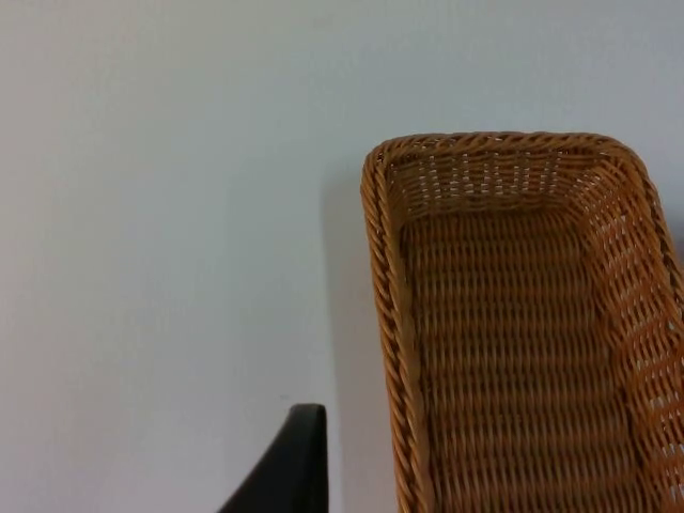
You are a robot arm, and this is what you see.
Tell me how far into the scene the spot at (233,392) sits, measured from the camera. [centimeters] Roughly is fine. 41
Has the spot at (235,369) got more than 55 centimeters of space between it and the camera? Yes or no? no
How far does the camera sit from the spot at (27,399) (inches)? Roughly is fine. 16
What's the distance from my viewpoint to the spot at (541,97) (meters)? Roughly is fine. 0.56
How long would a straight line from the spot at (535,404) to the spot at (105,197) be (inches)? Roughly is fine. 13
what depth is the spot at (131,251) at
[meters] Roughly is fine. 0.45
